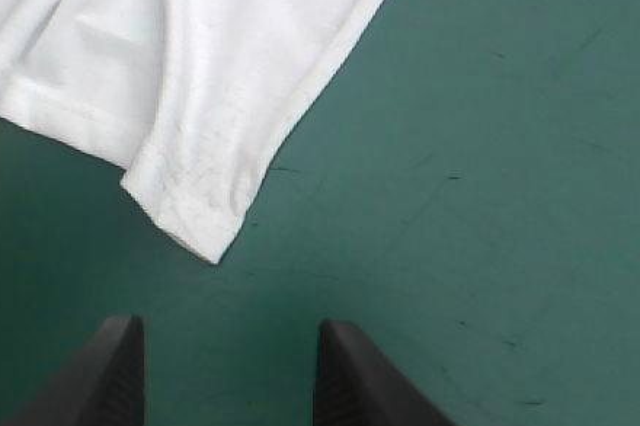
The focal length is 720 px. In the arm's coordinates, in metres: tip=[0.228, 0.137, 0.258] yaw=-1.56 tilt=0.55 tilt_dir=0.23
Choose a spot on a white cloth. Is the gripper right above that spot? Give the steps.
White cloth: at (156, 18)
Where the gripper would land: (278, 333)
Offset right in the picture ~ -0.056 m
Offset up in the picture ~ 0.138 m
Picture right, in the arm's axes = (cos(yaw), sin(yaw)) = (cos(-1.56), sin(-1.56)) = (0.011, -1.000)
Picture up, in the arm's axes = (-sin(yaw), cos(yaw)) = (1.000, 0.011)
Move = offset right * picture right + offset up * picture up = -0.056 * (0.011, -1.000) + 0.138 * (1.000, 0.011) = (0.137, 0.058) m
New position = tip + move = (0.228, 0.137) + (0.137, 0.058) = (0.365, 0.195) m
Length of the move = sqrt(0.137**2 + 0.058**2) = 0.149 m
Lined up (within 0.02 m)? 0.149 >= 0.02, so no
